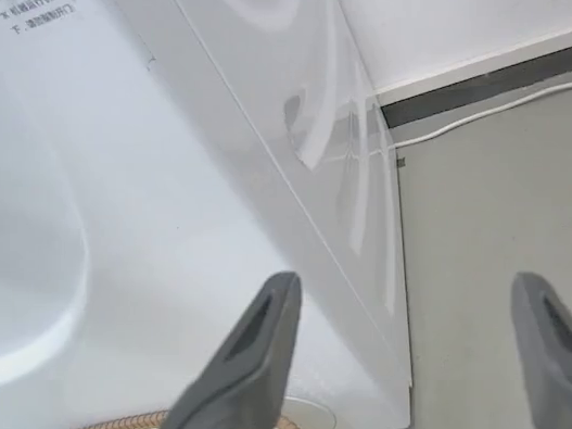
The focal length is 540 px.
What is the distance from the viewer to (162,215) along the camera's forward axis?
31.1 cm

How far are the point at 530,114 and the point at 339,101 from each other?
34.7 centimetres

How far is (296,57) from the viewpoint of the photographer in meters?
0.461

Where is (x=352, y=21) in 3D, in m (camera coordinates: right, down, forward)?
(0.093, -0.269, 0.755)

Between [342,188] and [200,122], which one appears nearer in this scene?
[200,122]

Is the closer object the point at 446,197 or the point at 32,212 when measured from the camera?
the point at 32,212

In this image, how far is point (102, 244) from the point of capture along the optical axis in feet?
1.091

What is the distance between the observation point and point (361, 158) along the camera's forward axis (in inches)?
23.37

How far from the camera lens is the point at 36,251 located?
373 millimetres

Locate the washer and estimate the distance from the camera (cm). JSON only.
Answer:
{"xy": [155, 199], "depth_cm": 30.3}

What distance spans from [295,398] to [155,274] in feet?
0.567

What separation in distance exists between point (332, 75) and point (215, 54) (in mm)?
277

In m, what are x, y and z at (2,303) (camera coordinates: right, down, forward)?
(-0.200, 0.065, 0.419)

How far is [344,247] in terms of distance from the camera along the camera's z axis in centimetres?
43.3

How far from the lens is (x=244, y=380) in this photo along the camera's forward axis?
8.4 centimetres

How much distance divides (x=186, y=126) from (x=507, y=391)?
39.9 cm

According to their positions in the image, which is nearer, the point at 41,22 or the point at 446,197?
the point at 41,22

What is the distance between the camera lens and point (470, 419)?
0.480m
